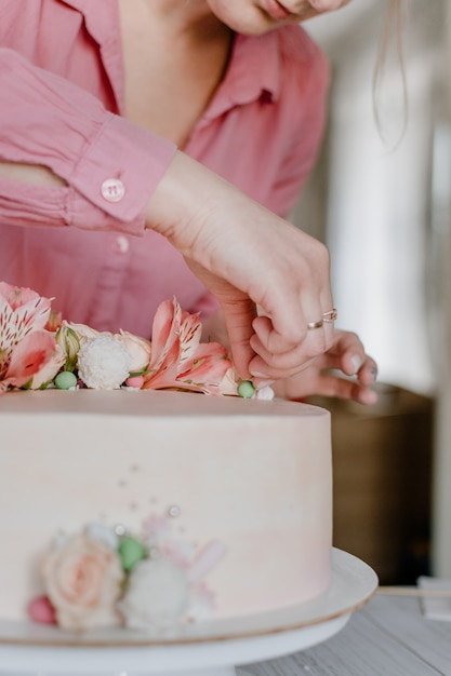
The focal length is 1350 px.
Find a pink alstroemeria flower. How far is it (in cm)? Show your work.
Pixel: (183, 353)
Edge pixels: (158, 307), (207, 393)
Span in pixels = sqrt((207 - 158)^2 + (393 - 307)^2) = 99 px
Physical span: about 6.3 cm
Depth = focal length * physical span / span in pixels = 1350 * 6.3 / 99 = 85.9 cm
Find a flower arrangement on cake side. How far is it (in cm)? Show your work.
Pixel: (125, 579)
Edge pixels: (32, 598), (219, 562)
Span in pixels = sqrt((219 - 32)^2 + (598 - 562)^2) = 190 px
Physical span: about 9.2 cm
Depth = focal length * physical span / span in pixels = 1350 * 9.2 / 190 = 65.4 cm
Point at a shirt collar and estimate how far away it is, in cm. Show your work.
Pixel: (249, 73)
Edge pixels: (210, 119), (277, 31)
Span in pixels = sqrt((277 - 210)^2 + (119 - 31)^2) = 111 px
Physical span: about 9.0 cm
Depth = focal length * physical span / span in pixels = 1350 * 9.0 / 111 = 109.5 cm
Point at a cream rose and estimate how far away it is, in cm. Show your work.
Pixel: (83, 582)
Edge pixels: (75, 535), (91, 627)
Span in pixels = sqrt((91 - 75)^2 + (627 - 535)^2) = 93 px
Physical span: about 4.5 cm
Depth = focal length * physical span / span in pixels = 1350 * 4.5 / 93 = 65.3 cm
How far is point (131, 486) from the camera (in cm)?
68.7
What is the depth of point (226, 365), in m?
0.87
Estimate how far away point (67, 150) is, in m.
0.74
